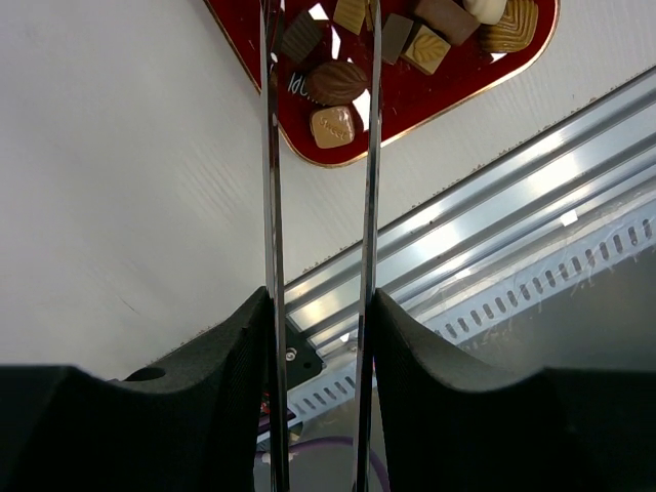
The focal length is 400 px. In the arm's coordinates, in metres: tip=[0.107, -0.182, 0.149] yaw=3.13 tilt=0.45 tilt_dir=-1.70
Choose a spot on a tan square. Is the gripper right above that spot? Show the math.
Tan square: at (426, 50)
Going straight down, the gripper lands at: (311, 189)
Gap right in the image ≈ 0.066 m
Gap up in the image ≈ 0.086 m
Image right, in the arm's axes = (cos(yaw), sin(yaw)) = (cos(3.13), sin(3.13)) = (-1.000, 0.012)
Image up, in the arm's axes = (-sin(yaw), cos(yaw)) = (-0.012, -1.000)
Move = gap right × image right + gap up × image up = 0.066 × (-1.000, 0.012) + 0.086 × (-0.012, -1.000) = (-0.067, -0.085) m
Target = tip + move = (0.107, -0.182) + (-0.067, -0.085) = (0.040, -0.267) m
Distance to move = √((-0.067)² + (-0.085)²) = 0.108 m
Lined up (within 0.02 m)? 0.108 ≥ 0.02, so no
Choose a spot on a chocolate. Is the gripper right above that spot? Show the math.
Chocolate: at (335, 82)
Going straight down, the gripper lands at: (311, 189)
Gap right in the image ≈ 0.015 m
Gap up in the image ≈ 0.069 m
Image right, in the arm's axes = (cos(yaw), sin(yaw)) = (cos(3.13), sin(3.13)) = (-1.000, 0.012)
Image up, in the arm's axes = (-sin(yaw), cos(yaw)) = (-0.012, -1.000)
Move = gap right × image right + gap up × image up = 0.015 × (-1.000, 0.012) + 0.069 × (-0.012, -1.000) = (-0.016, -0.069) m
Target = tip + move = (0.107, -0.182) + (-0.016, -0.069) = (0.091, -0.251) m
Distance to move = √((-0.016)² + (-0.069)²) = 0.071 m
Lined up (within 0.02 m)? 0.071 ≥ 0.02, so no
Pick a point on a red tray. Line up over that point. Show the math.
Red tray: at (415, 97)
Going straight down, the gripper lands at: (311, 189)
Gap right in the image ≈ 0.065 m
Gap up in the image ≈ 0.060 m
Image right, in the arm's axes = (cos(yaw), sin(yaw)) = (cos(3.13), sin(3.13)) = (-1.000, 0.012)
Image up, in the arm's axes = (-sin(yaw), cos(yaw)) = (-0.012, -1.000)
Move = gap right × image right + gap up × image up = 0.065 × (-1.000, 0.012) + 0.060 × (-0.012, -1.000) = (-0.066, -0.059) m
Target = tip + move = (0.107, -0.182) + (-0.066, -0.059) = (0.041, -0.241) m
Distance to move = √((-0.066)² + (-0.059)²) = 0.089 m
Lined up before the move (within 0.02 m)? 0.089 ≥ 0.02, so no
